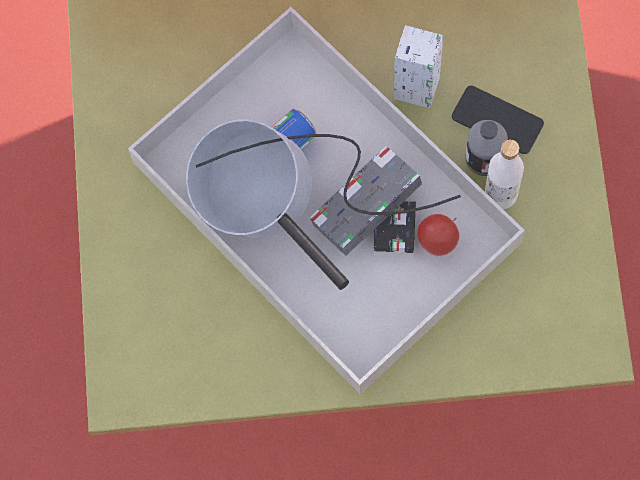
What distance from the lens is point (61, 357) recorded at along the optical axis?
3.791 m

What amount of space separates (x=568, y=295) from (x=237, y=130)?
655 mm

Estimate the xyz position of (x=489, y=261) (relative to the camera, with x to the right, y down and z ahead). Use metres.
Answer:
(0.295, 0.037, 3.028)

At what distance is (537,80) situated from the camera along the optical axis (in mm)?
3210

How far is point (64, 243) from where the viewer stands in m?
3.872

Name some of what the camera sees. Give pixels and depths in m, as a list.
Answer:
- pot (254,186): 3.101 m

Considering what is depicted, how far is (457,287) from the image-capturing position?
10.138ft

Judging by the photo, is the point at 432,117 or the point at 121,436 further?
the point at 121,436

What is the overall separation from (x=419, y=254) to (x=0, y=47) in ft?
4.518

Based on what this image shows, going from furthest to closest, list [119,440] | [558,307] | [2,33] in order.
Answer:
1. [2,33]
2. [119,440]
3. [558,307]

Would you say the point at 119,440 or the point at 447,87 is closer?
the point at 447,87

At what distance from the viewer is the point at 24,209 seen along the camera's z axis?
3.900 m

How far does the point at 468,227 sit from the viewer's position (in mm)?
3124

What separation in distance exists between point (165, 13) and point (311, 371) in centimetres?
74.7

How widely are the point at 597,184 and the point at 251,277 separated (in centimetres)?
64.9

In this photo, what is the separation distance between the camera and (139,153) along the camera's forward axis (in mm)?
3155

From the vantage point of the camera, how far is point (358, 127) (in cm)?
319.0

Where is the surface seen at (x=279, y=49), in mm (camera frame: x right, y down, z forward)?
(-75, -355, 3243)
